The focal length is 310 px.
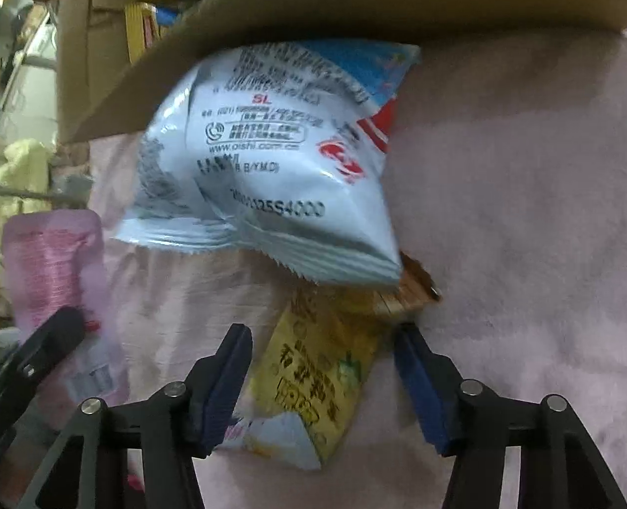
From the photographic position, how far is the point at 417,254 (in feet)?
0.35

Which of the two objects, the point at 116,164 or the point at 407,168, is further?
the point at 116,164

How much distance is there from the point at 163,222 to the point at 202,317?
0.08 meters

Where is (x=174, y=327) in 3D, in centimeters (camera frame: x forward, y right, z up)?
(17.8, -8.9, -4.7)

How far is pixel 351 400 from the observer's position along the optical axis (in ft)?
0.36

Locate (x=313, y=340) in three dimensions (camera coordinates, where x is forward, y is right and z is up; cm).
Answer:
(11.9, 0.0, -3.4)

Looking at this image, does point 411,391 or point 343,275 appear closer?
point 343,275

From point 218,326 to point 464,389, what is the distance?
12.7cm

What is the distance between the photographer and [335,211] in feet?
0.21

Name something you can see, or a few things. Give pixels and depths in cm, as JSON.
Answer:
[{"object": "white bag", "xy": [272, 169], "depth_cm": 6.5}, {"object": "yellow packet", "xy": [319, 368], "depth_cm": 11.7}]

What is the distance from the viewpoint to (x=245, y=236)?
0.278 ft

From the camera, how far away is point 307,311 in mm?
122

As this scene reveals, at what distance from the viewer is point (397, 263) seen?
0.204ft

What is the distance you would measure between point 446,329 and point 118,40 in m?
0.25

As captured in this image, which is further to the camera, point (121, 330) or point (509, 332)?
point (121, 330)

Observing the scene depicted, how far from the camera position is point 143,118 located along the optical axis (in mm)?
126

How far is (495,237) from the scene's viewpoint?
9.1cm

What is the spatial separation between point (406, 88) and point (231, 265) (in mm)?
116
